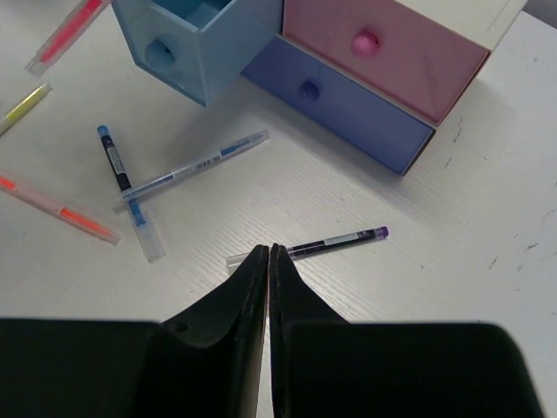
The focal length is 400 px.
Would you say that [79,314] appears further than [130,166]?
No

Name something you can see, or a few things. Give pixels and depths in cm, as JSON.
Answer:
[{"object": "purple pen", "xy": [328, 243], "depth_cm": 33.8}]

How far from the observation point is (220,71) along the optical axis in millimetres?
284

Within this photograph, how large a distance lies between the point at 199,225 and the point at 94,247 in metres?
0.087

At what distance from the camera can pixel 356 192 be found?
369 mm

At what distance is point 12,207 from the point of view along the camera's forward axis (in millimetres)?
345

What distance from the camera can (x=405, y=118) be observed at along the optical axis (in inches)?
12.49

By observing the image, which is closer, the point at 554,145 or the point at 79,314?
the point at 79,314

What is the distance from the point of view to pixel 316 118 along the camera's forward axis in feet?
1.289

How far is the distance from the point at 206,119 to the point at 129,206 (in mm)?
113

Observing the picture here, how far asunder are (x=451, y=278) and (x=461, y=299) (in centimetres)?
1.9

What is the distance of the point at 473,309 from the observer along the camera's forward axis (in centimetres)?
32.8

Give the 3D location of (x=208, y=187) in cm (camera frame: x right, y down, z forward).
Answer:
(-6.3, -1.9, 36.3)

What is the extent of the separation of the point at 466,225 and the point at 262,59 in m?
0.246

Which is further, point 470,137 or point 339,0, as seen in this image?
point 470,137

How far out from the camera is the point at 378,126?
1.131ft

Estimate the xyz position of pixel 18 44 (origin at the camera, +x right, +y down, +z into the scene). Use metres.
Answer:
(-0.271, -0.172, 0.421)

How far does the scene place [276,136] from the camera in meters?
0.390
